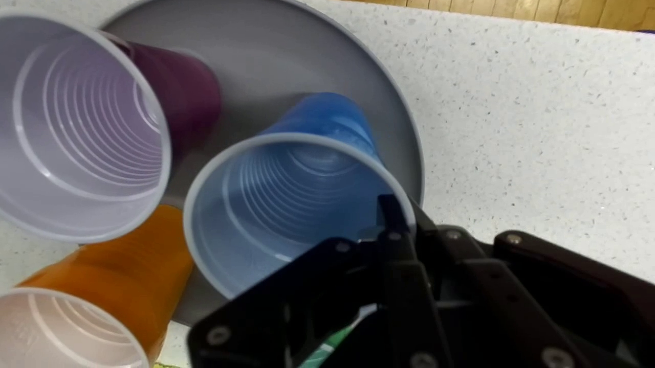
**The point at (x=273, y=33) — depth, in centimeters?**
Its depth is about 24.0cm.

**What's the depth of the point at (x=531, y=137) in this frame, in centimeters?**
26.1cm, roughly.

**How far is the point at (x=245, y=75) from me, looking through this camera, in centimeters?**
Looks like 25.0cm.

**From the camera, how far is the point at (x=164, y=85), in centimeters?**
It's about 15.1cm away.

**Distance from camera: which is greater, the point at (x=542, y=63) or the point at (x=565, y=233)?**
the point at (x=565, y=233)

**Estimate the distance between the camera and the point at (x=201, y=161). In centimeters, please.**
Close to 27.3cm.

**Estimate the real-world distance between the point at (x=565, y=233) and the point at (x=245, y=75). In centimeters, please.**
Best guess: 26.4cm.

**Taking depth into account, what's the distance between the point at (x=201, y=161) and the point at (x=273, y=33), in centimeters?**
approx 10.3cm

